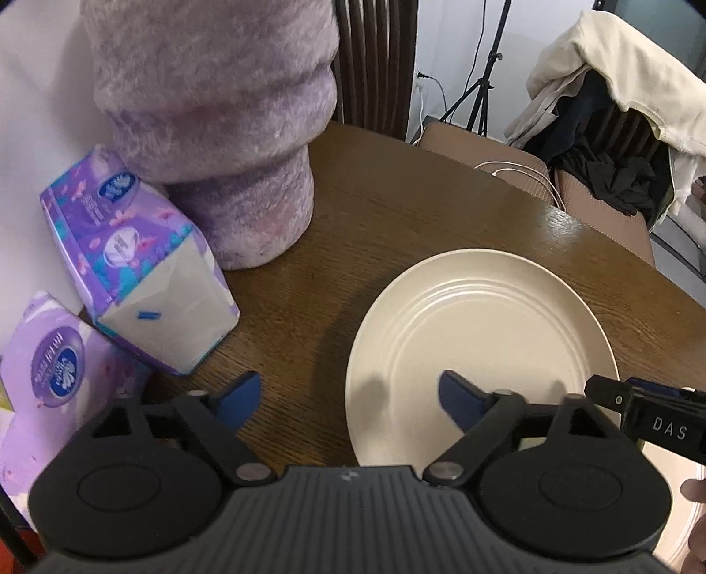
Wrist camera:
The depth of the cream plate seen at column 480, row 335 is 0.22m.
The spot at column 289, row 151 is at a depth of 0.16m.
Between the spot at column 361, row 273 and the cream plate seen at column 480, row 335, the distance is 0.10m.
